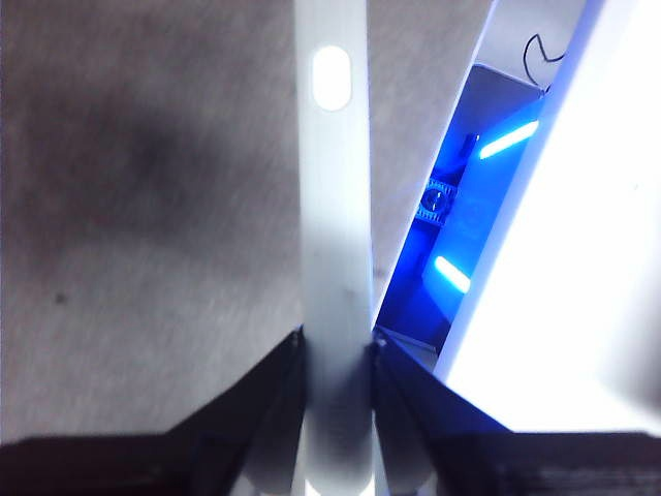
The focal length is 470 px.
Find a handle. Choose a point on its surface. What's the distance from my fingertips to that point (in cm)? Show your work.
Where the fingertips would meet: pixel (342, 361), depth ≈ 12.3 cm
Handle: pixel (333, 207), depth ≈ 11.3 cm
Forward = object depth - fingertip depth = 11.3 - 12.3 = -1.0 cm
Right of the fingertips ≈ -0.2 cm
Down from the fingertips ≈ -4.0 cm
Straight-line distance = √(forward² + right² + down²) = √((-1.0)² + (-0.2)² + (-4.0)²) = 4.1 cm
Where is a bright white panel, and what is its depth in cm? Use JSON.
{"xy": [578, 258], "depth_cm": 25.4}
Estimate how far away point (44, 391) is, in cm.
24.1
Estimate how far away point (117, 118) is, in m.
0.228
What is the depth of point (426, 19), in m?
0.233
